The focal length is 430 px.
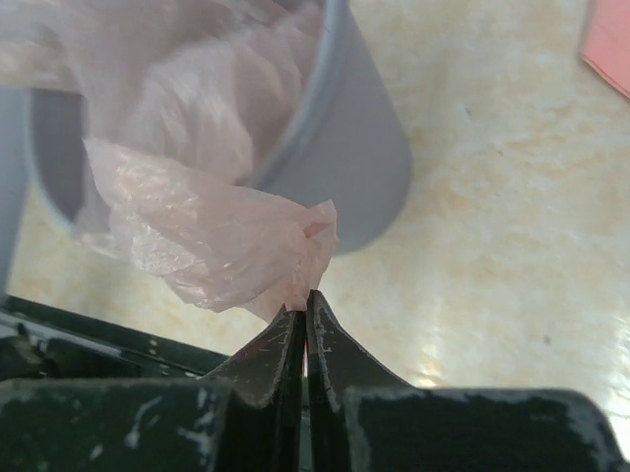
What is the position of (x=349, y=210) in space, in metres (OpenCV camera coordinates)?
(0.028, -0.020, 0.346)

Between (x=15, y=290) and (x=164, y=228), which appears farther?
(x=15, y=290)

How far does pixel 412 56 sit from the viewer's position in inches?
18.60

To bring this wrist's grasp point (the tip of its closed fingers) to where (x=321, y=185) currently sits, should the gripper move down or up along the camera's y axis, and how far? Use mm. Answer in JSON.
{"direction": "up", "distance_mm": 54}

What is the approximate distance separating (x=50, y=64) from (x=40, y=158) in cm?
6.8

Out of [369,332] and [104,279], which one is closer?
[369,332]

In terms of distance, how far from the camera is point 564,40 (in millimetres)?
407

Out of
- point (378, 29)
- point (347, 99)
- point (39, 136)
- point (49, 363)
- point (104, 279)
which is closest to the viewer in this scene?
point (347, 99)

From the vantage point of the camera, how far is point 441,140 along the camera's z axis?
1.461 ft

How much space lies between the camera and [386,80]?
0.482 m

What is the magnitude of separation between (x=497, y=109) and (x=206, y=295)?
1.262ft

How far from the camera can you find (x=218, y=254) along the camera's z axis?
0.142m

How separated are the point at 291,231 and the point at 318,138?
0.326 feet

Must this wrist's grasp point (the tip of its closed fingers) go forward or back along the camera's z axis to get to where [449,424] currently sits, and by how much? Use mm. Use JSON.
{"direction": "back", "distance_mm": 118}

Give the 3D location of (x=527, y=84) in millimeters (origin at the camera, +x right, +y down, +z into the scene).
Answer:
(209, -150, 416)

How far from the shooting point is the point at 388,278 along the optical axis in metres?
0.448

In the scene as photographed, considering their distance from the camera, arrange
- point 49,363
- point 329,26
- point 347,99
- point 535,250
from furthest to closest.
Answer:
point 49,363, point 535,250, point 347,99, point 329,26

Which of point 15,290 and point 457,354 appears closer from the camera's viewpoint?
point 457,354

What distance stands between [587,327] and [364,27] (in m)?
0.398

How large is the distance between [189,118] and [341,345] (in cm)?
21.0

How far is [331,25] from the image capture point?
200 mm

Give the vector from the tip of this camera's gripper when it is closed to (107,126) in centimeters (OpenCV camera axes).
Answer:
(-12.5, -8.9, 11.4)

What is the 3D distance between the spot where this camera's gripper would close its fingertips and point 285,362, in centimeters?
6.1

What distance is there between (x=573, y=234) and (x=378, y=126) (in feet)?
0.702

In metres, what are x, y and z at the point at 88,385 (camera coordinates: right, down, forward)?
(-0.018, 0.012, 0.033)

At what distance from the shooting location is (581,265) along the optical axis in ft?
1.228

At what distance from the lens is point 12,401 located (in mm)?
32
